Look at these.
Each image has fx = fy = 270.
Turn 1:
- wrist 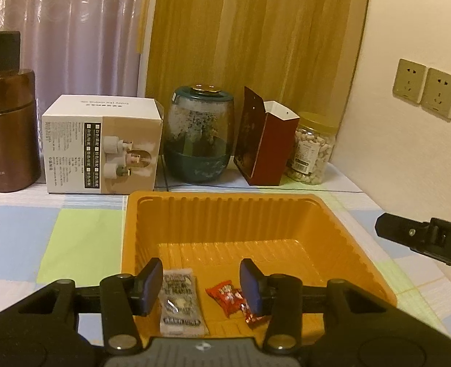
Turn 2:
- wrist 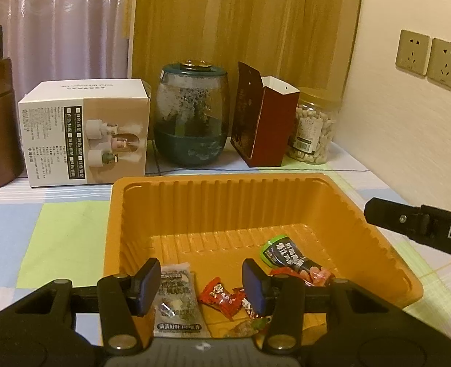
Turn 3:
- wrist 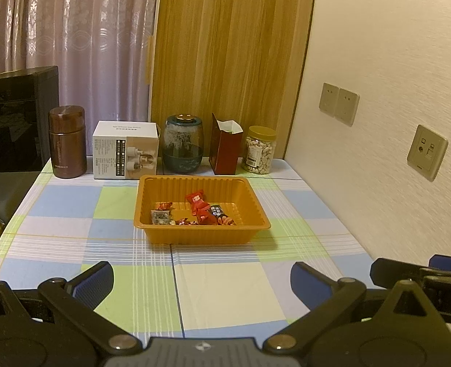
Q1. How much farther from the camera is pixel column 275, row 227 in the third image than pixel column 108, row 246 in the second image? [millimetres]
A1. 455 millimetres

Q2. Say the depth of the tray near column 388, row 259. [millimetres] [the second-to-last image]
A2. 237 millimetres

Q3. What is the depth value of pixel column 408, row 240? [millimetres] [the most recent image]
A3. 491 millimetres

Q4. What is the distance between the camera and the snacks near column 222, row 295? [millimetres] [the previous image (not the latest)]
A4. 234 millimetres

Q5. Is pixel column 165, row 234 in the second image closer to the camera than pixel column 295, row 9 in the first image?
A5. yes

